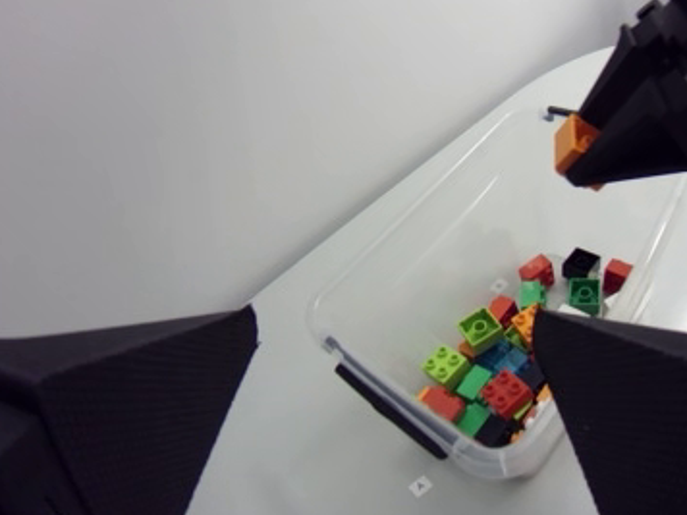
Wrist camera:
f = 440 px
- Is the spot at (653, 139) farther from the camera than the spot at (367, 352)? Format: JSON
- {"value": false}
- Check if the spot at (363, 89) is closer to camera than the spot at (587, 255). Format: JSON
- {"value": false}
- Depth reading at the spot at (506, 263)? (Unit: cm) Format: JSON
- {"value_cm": 42.1}
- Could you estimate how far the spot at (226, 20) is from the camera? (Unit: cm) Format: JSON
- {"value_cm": 45.8}
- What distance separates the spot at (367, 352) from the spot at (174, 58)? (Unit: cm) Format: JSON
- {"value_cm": 39.1}
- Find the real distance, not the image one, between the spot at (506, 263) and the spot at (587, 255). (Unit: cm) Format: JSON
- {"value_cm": 9.2}
